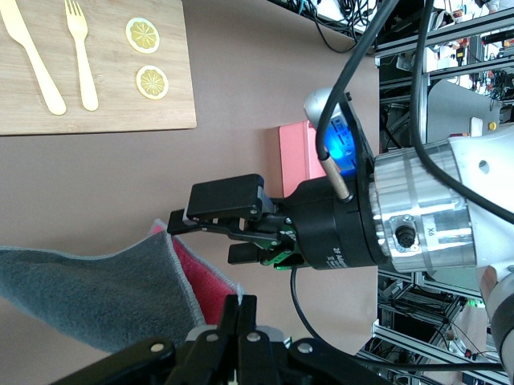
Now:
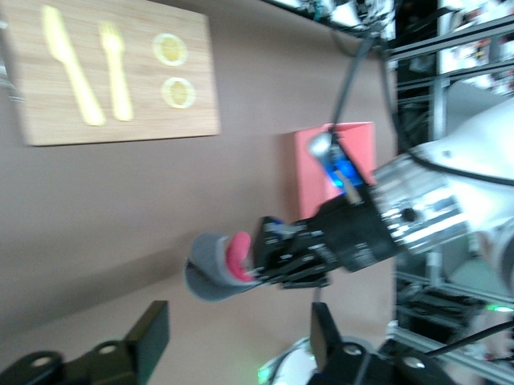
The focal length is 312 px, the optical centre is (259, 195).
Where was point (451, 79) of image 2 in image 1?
[431, 78]
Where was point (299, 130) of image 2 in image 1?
[283, 125]
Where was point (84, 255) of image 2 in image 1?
hidden
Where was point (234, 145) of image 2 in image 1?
[213, 140]
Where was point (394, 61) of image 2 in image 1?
[377, 58]
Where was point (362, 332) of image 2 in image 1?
[346, 332]
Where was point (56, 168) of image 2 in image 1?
[11, 161]
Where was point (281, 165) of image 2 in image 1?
[263, 161]
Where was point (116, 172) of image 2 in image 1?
[82, 167]
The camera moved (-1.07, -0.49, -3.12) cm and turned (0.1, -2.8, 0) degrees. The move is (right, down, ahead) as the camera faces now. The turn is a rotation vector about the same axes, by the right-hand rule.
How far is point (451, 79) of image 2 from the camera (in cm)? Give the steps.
Match in image 1: (431, 78)
Lens distortion: small
With the camera's turn undone = (431, 78) rotated by (-0.1, 2.8, 0) degrees = (451, 75)
Shift in y = 75 - 79 = -4 px, too small to triangulate
Depth: about 157.2 cm
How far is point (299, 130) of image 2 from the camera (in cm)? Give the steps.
Match in image 1: (283, 125)
Lens distortion: small
With the camera's turn undone = (283, 125) rotated by (-0.1, 2.8, 0) degrees = (298, 125)
Shift in y = 125 - 130 = -5 px, too small to triangulate
Depth: about 87.4 cm
